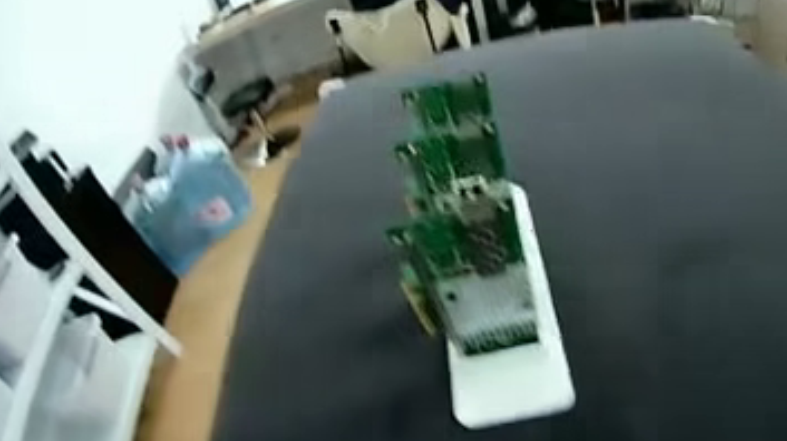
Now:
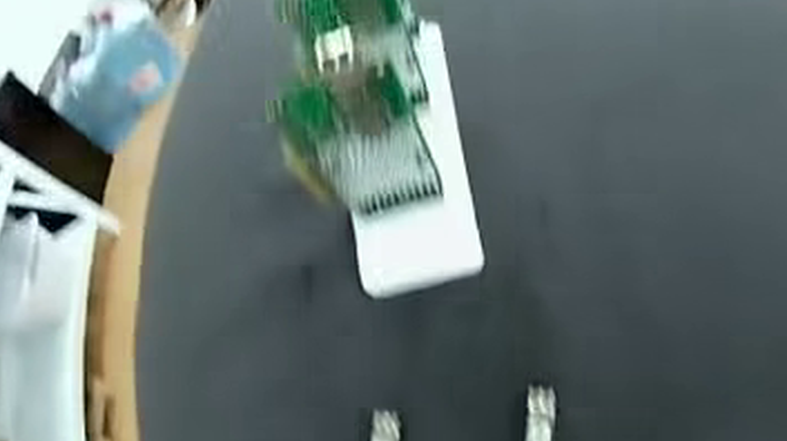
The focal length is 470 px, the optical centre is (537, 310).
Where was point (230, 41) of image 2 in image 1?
[322, 179]
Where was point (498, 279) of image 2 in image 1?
[588, 418]
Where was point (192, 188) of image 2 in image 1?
[283, 313]
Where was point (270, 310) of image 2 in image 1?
[360, 436]
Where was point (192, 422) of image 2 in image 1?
out of view
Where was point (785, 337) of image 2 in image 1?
out of view
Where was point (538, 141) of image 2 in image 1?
[619, 292]
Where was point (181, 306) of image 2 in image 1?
[264, 421]
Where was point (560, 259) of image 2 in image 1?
[645, 399]
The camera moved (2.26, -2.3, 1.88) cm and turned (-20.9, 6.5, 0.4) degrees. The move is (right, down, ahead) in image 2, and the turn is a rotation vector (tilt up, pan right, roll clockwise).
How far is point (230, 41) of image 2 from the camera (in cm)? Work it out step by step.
Match in image 1: (322, 179)
Lens distortion: too large to triangulate
Depth ≈ 37.0 cm
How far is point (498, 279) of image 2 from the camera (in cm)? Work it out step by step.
Match in image 1: (588, 418)
Lens distortion: small
With the camera's turn undone = (588, 418) rotated by (20.9, -6.5, -0.4) degrees = (534, 244)
Parallax in x = 534 - 498 = 36 px
Pixels from centre = 534 - 537 = -3 px
Depth = (focal length * move right - pixels from centre * move ahead) / parallax = (470 * 2.26 - (-3) * 1.88) / 36 = (1062.2 - (-5.64)) / 36 = 1067.84 / 36 = 29.7 cm
